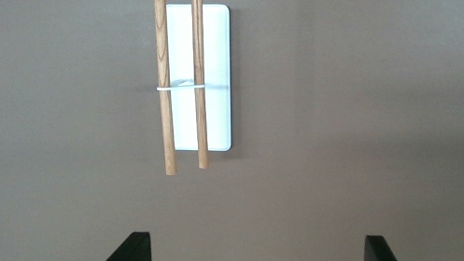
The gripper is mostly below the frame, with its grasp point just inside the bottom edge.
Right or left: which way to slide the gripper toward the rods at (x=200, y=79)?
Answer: left
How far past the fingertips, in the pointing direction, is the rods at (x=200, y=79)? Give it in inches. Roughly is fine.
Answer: roughly 13 inches
